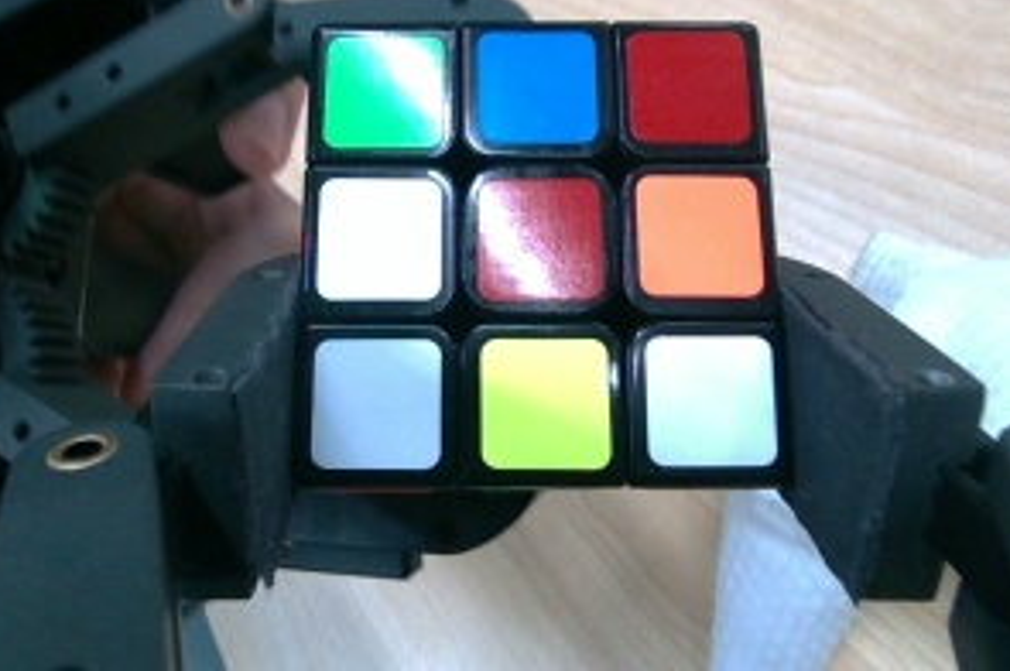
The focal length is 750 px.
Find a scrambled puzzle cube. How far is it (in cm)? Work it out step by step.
Position in the image: (542, 316)
Opposite edges: (306, 256), (775, 256)
Size in the image = 775 − 306 = 469 px
Physical size ≈ 5.4 cm
Distance = focal length × physical size ÷ size in the image = 750 × 5.4 ÷ 469 = 8.6 cm
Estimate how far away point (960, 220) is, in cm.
19.1
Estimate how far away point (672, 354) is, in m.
0.084
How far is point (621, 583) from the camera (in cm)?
18.5
